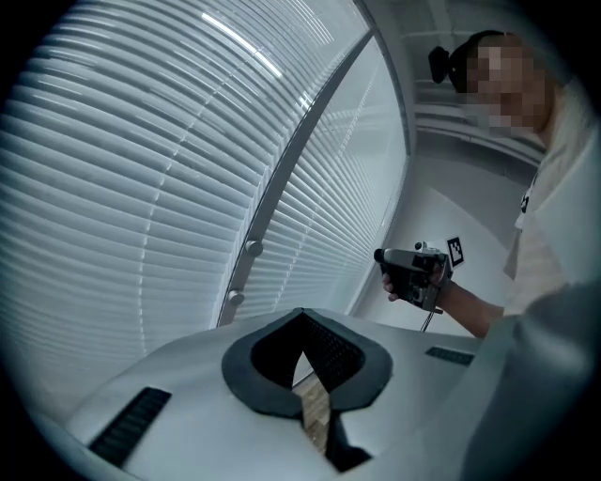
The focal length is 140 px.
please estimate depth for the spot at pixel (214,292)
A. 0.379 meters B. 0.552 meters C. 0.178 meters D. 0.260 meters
D.
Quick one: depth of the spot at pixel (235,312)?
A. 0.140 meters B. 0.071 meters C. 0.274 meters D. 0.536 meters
C.
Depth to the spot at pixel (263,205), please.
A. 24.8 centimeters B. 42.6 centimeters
A.
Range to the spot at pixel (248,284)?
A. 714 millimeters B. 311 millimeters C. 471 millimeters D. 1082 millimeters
B.
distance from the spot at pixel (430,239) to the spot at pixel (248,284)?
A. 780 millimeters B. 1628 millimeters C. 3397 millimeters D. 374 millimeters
B.
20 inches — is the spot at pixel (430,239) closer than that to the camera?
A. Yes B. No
B.
